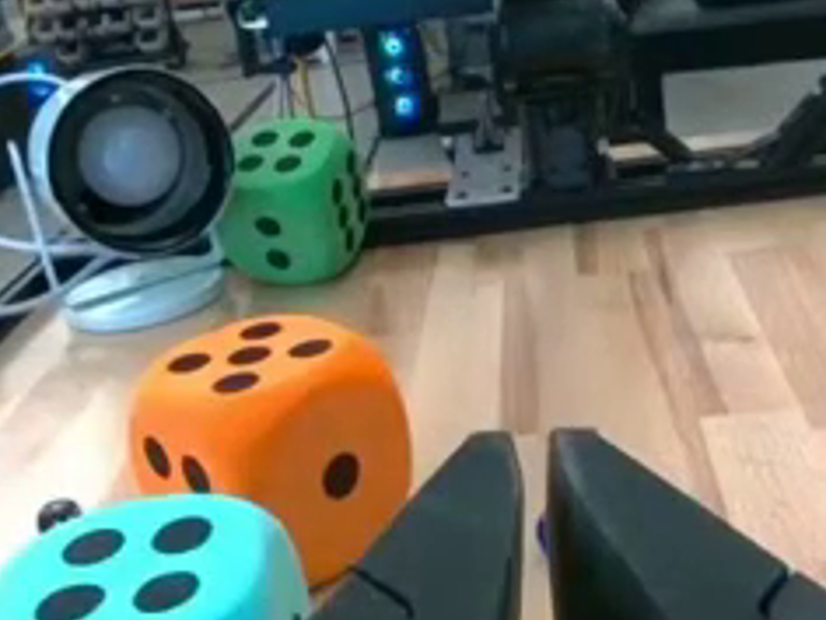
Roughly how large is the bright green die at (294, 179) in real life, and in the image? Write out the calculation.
True size: about 10.3 cm
Opposite edges: (294, 120), (294, 281)
Apparent size = 281 - 120 = 161 px
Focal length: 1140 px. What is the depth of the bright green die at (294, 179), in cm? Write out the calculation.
Depth = focal length * true size / apparent size = 1140 * 10.3 / 161 = 72.9 cm
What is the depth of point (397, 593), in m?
0.071
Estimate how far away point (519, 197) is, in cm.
75.5
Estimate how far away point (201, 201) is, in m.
0.661
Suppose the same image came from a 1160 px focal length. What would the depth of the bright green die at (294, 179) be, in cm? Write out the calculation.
Depth = focal length * true size / apparent size = 1160 * 10.3 / 161 = 74.2 cm
